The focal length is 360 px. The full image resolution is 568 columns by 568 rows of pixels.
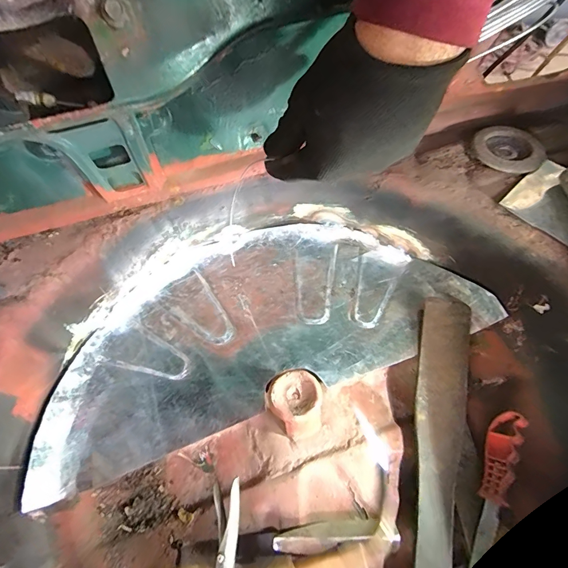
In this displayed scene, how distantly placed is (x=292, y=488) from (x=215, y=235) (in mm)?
346

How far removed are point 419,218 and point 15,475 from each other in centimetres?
54.1

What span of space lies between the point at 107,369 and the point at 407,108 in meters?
0.436

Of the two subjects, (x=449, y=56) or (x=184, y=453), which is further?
(x=184, y=453)

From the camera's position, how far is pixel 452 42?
0.614 feet

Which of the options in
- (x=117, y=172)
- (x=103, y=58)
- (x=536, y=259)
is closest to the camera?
(x=103, y=58)

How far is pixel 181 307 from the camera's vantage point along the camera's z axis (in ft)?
1.649

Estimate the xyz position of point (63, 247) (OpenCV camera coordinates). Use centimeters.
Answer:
(-25.3, -4.3, 41.7)

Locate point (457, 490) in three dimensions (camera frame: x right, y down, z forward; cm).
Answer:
(18.6, 22.1, 38.8)

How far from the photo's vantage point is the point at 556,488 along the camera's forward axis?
0.386 meters

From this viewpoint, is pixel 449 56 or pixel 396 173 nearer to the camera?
pixel 449 56

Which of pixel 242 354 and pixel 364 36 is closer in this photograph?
pixel 364 36

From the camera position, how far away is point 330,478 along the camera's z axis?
38.6 cm

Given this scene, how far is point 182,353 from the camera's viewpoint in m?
0.468

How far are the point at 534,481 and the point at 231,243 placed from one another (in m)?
0.486

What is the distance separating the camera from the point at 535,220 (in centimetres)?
41.3

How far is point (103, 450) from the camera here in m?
0.404

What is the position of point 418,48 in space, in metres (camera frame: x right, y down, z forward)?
(0.069, -0.121, 0.187)

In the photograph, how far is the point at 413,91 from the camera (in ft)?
0.679

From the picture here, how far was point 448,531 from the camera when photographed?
368 mm

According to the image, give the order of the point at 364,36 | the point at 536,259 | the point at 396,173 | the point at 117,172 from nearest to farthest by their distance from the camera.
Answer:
1. the point at 364,36
2. the point at 117,172
3. the point at 536,259
4. the point at 396,173

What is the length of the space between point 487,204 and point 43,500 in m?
0.577

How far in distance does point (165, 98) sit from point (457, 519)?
1.535 ft
